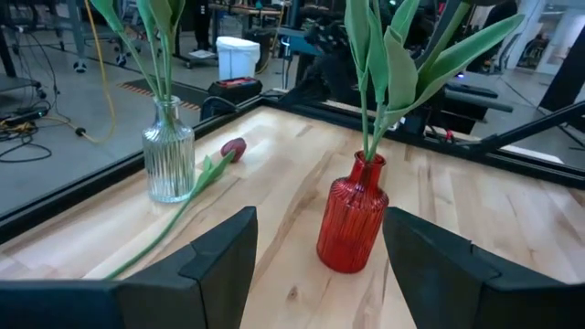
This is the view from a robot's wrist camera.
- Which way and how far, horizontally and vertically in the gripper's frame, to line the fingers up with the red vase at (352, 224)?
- 1.7 in right and 3.7 in down
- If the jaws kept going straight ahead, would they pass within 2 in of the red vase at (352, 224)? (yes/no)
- no
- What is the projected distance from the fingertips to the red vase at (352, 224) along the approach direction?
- ~6.0 in
